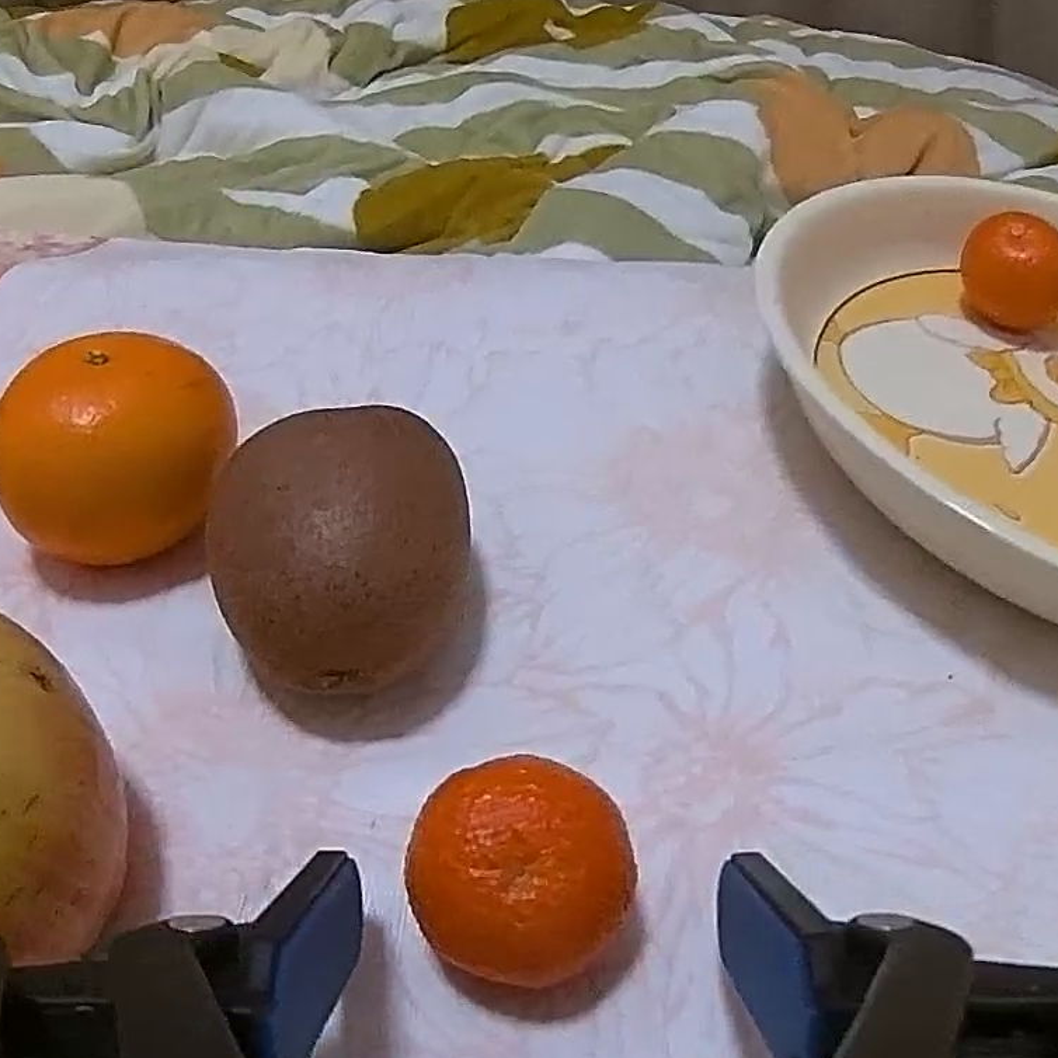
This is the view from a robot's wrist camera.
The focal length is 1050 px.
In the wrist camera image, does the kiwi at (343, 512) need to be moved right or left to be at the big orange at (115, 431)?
left

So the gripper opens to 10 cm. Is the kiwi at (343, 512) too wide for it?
No.

